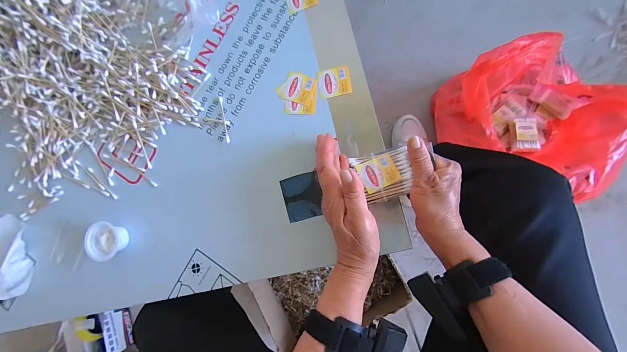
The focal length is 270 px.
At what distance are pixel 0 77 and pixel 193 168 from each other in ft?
1.050

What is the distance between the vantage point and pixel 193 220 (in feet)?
1.261

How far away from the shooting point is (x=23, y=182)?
0.432 metres

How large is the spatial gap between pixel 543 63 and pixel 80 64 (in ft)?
2.570

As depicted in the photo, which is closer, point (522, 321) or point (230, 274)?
point (522, 321)

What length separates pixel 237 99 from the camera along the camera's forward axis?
0.387 meters

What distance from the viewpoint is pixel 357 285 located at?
0.881 feet

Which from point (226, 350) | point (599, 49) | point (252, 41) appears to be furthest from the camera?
point (599, 49)

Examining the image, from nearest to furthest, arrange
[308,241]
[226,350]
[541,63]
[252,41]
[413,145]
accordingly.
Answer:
[413,145] < [308,241] < [252,41] < [541,63] < [226,350]

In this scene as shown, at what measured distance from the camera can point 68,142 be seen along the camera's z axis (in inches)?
16.45

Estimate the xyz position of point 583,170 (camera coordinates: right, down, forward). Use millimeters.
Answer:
(537, -12, 529)

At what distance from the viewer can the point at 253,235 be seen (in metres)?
0.371

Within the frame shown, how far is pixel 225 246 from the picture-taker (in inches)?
14.75

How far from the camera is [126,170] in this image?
0.407 metres

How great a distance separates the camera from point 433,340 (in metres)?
0.325

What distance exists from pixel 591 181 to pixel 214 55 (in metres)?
0.719

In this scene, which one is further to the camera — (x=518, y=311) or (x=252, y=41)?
(x=252, y=41)

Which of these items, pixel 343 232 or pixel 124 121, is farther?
pixel 124 121

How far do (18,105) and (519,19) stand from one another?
1.120 meters

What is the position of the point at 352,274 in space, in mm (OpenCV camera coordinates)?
(40, 101, 271)

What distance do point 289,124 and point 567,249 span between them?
0.340m

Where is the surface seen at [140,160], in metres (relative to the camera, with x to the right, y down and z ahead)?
(-0.263, -0.024, 0.404)

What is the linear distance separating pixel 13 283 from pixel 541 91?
1036 millimetres
